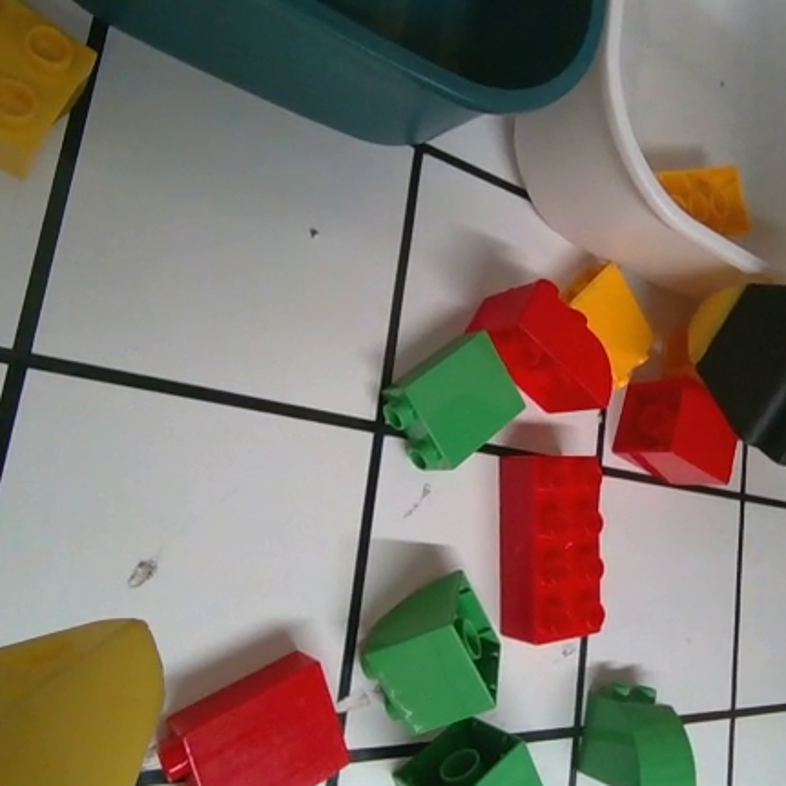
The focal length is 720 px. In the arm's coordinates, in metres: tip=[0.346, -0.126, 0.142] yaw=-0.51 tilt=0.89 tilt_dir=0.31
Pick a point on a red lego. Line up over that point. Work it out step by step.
Red lego: at (261, 741)
Spot straight below the gripper: (200, 574)
Offset right in the image ≈ 0.013 m
Offset up in the image ≈ -0.042 m
Image right, in the arm's axes = (cos(yaw), sin(yaw)) = (cos(-0.51), sin(-0.51)) = (0.873, -0.488)
Image up, in the arm's axes = (-sin(yaw), cos(yaw)) = (0.488, 0.873)
Move = offset right × image right + offset up × image up = 0.013 × (0.873, -0.488) + (-0.042) × (0.488, 0.873) = (-0.009, -0.043) m
Target = tip + move = (0.346, -0.126) + (-0.009, -0.043) = (0.337, -0.169) m
Distance to move = √((-0.009)² + (-0.043)²) = 0.044 m
Lined up to begin with (within 0.02 m)? 0.044 ≥ 0.02, so no
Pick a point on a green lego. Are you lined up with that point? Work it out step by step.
Green lego: at (460, 398)
Spot straight below the gripper: (200, 574)
Offset right in the image ≈ 0.074 m
Offset up in the image ≈ 0.053 m
Image right, in the arm's axes = (cos(yaw), sin(yaw)) = (cos(-0.51), sin(-0.51)) = (0.873, -0.488)
Image up, in the arm's axes = (-sin(yaw), cos(yaw)) = (0.488, 0.873)
Move = offset right × image right + offset up × image up = 0.074 × (0.873, -0.488) + 0.053 × (0.488, 0.873) = (0.090, 0.010) m
Target = tip + move = (0.346, -0.126) + (0.090, 0.010) = (0.436, -0.116) m
Distance to move = √(0.090² + 0.010²) = 0.091 m
Lined up (within 0.02 m)? 0.091 ≥ 0.02, so no
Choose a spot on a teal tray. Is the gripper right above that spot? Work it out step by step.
Teal tray: at (391, 48)
Spot straight below the gripper: (200, 574)
Offset right in the image ≈ 0.016 m
Offset up in the image ≈ 0.126 m
Image right, in the arm's axes = (cos(yaw), sin(yaw)) = (cos(-0.51), sin(-0.51)) = (0.873, -0.488)
Image up, in the arm's axes = (-sin(yaw), cos(yaw)) = (0.488, 0.873)
Move = offset right × image right + offset up × image up = 0.016 × (0.873, -0.488) + 0.126 × (0.488, 0.873) = (0.075, 0.102) m
Target = tip + move = (0.346, -0.126) + (0.075, 0.102) = (0.421, -0.024) m
Distance to move = √(0.075² + 0.102²) = 0.127 m
Lined up (within 0.02 m)? 0.127 ≥ 0.02, so no
